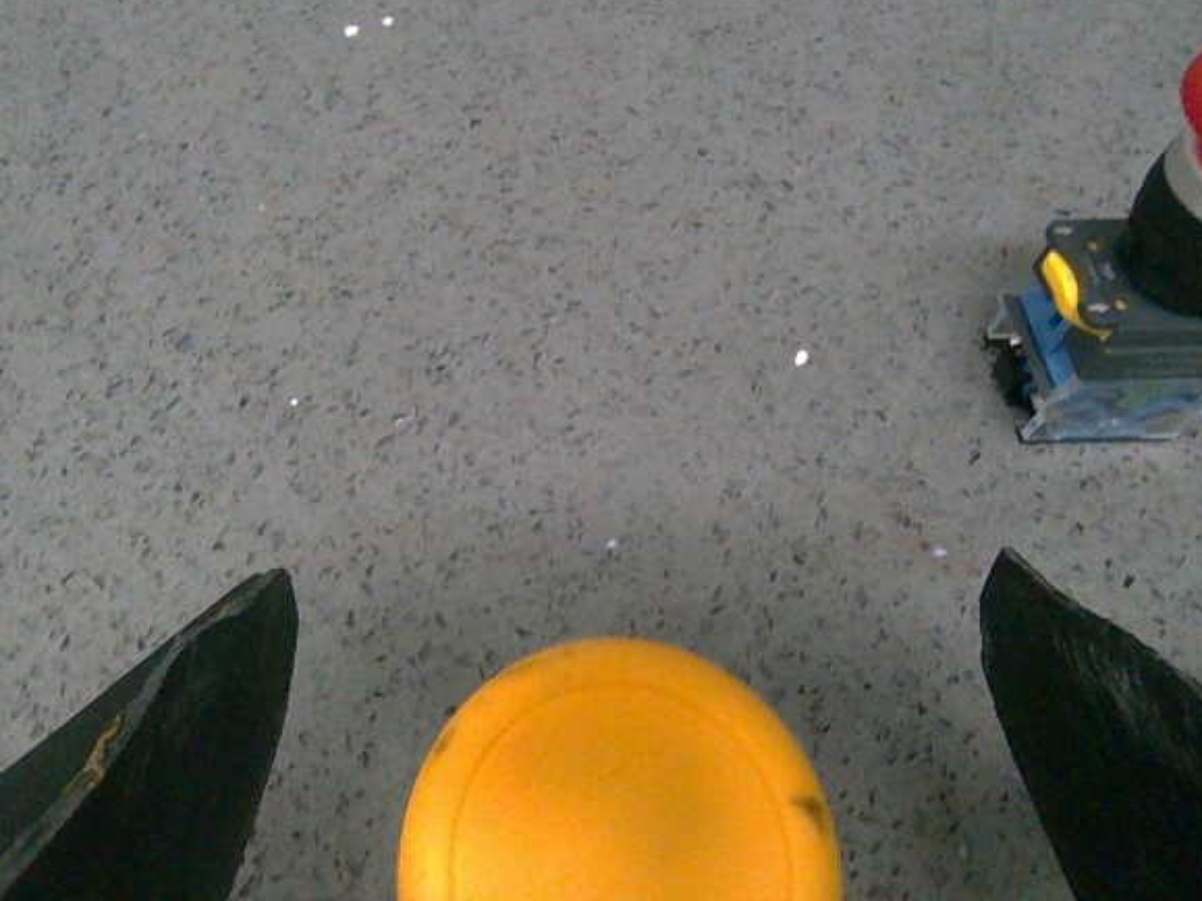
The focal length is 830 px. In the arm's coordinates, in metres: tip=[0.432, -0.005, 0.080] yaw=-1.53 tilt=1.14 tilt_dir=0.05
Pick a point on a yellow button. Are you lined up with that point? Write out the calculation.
Yellow button: pixel (621, 779)
Spot straight below the gripper: (608, 697)
Offset right in the picture ≈ -0.003 m
Offset up in the picture ≈ -0.028 m
Picture right, in the arm's axes = (cos(yaw), sin(yaw)) = (cos(-1.53), sin(-1.53)) = (0.041, -0.999)
Picture up, in the arm's axes = (-sin(yaw), cos(yaw)) = (0.999, 0.041)
Move = offset right · picture right + offset up · picture up = -0.003 · (0.041, -0.999) + (-0.028) · (0.999, 0.041) = (-0.028, 0.002) m
Target = tip + move = (0.432, -0.005) + (-0.028, 0.002) = (0.404, -0.003) m
Distance to move = √((-0.028)² + 0.002²) = 0.028 m
Lined up (within 0.02 m)? 0.028 ≥ 0.02, so no
